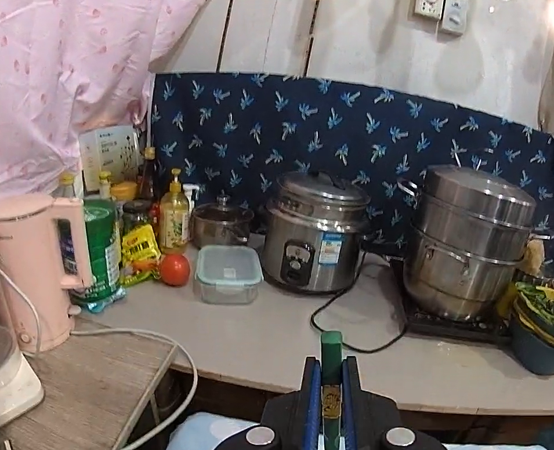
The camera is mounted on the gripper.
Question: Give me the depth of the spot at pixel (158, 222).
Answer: 94.8 cm

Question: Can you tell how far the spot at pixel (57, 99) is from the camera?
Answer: 67.1 cm

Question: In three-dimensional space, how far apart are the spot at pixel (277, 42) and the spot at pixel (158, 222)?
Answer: 66.6 cm

